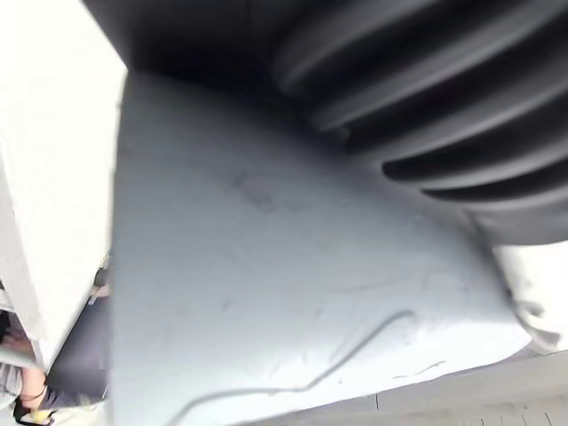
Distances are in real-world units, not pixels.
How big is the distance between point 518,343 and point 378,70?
0.371 feet

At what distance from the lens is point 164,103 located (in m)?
0.06

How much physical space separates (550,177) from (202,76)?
3.37 inches

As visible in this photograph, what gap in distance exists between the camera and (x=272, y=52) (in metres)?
0.06

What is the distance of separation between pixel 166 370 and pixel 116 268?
2.2 cm

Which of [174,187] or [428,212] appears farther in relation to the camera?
[428,212]

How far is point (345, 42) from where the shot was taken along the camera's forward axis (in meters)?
0.06

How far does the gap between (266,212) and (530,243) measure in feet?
0.25

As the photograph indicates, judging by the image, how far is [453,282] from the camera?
8.2cm

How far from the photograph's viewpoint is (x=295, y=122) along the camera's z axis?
7.0cm

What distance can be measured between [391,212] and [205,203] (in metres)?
0.05

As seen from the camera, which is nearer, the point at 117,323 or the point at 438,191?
the point at 117,323

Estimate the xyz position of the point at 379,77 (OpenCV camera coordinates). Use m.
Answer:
(0.020, -0.032, 0.060)

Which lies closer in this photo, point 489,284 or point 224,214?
point 224,214

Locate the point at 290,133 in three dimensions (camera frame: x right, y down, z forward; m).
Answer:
(0.000, -0.022, 0.069)

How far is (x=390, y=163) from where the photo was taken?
2.85 inches

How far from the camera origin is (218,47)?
0.205 ft

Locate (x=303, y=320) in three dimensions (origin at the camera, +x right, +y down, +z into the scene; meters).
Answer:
(0.003, 0.024, 0.064)

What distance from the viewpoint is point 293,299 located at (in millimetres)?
63

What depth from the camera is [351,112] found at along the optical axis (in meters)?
0.07
